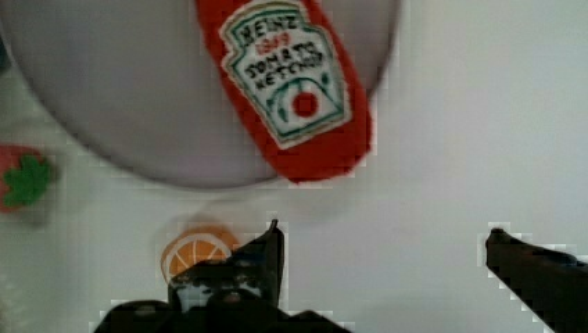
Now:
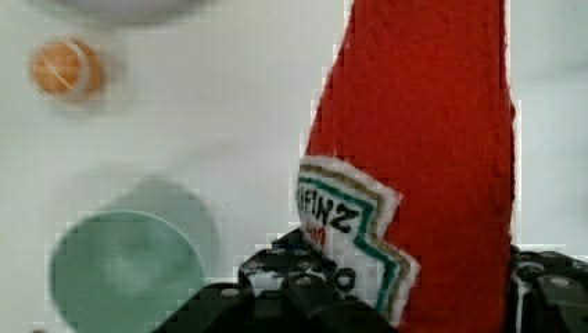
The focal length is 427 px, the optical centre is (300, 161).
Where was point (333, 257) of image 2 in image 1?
moved
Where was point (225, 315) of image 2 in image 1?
on the gripper
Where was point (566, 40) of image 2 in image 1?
out of view
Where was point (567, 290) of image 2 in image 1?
on the gripper
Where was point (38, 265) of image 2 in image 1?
out of view
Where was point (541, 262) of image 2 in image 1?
on the gripper
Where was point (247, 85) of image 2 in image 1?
out of view
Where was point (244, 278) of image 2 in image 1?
on the gripper
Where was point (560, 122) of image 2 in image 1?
out of view
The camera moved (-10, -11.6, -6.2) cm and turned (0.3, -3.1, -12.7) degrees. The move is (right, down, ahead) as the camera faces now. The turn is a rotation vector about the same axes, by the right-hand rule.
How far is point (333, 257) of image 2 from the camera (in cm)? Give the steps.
Same point in image 1: it moved, so can't triangulate
Estimated depth ≈ 11.5 cm
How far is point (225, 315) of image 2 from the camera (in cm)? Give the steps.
Same point in image 1: it moves with the camera, so can't triangulate
Estimated depth ≈ 9.2 cm
